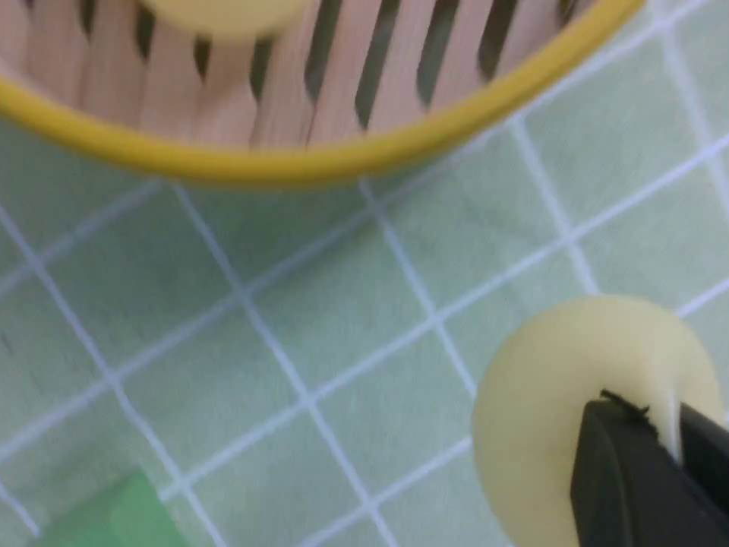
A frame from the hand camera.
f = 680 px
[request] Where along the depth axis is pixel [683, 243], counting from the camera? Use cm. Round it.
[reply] about 22 cm
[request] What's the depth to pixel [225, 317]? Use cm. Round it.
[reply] about 22 cm
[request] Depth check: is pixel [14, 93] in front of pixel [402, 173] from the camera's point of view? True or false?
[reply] true
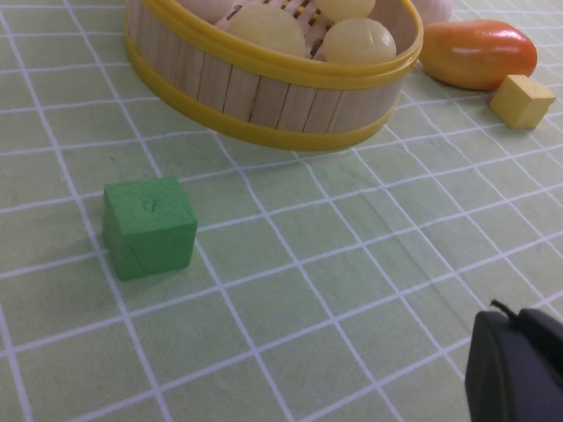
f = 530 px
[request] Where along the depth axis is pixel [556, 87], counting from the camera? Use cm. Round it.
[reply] about 56 cm
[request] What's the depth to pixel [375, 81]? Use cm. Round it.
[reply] about 35 cm
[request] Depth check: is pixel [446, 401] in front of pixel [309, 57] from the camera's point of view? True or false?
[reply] true
